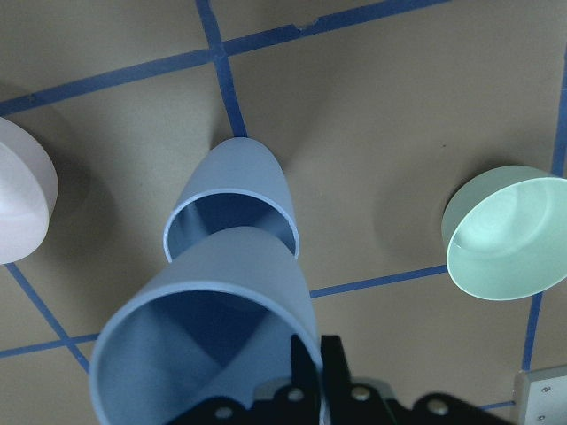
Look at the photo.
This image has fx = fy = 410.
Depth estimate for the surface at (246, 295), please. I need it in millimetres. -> 131
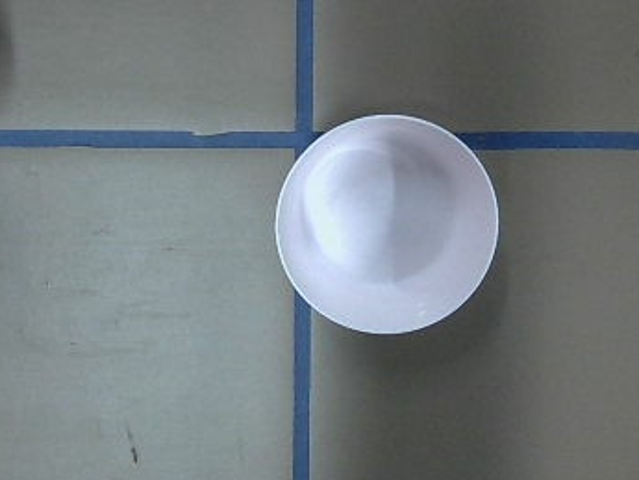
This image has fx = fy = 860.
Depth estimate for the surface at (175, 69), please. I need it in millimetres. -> 488
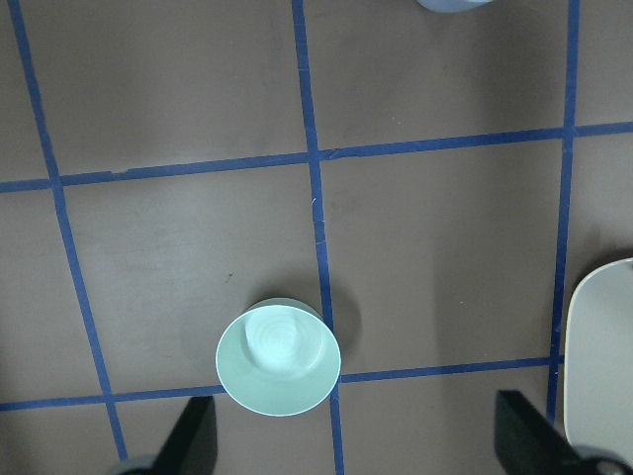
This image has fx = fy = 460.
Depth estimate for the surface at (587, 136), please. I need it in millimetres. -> 426
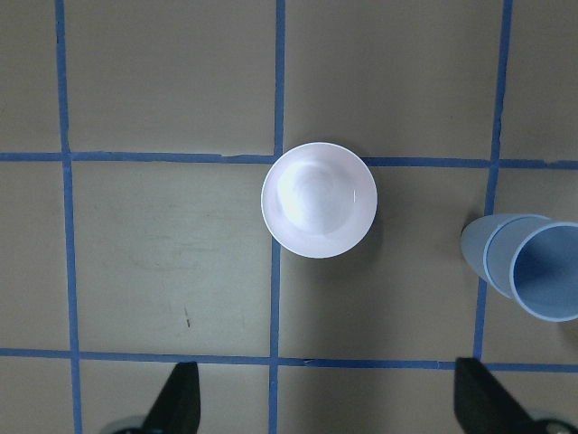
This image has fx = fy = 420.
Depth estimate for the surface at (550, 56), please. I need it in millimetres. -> 451
